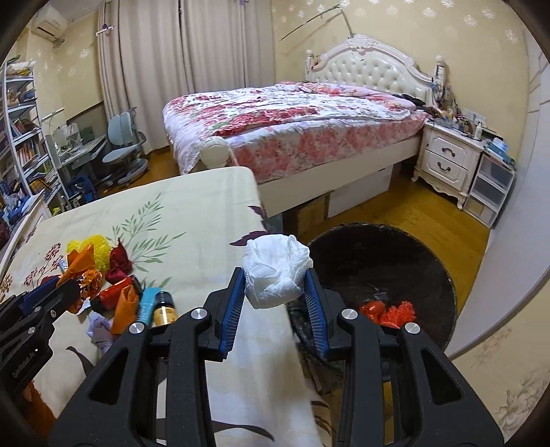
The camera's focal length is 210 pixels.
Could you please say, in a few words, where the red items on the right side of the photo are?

Inside the round black bin

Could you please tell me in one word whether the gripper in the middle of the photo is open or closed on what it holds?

Closed

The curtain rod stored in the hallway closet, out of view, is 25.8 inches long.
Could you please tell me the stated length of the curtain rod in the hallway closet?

The curtain rod is 25.8 inches long.

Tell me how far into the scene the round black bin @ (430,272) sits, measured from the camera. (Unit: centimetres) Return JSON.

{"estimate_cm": 28.7}

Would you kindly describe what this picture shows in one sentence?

Black robot grippers, one of them holding a crumpled white object, are in a bedroom with a bed, a white table scattered with small colourful items, and a round black bin.

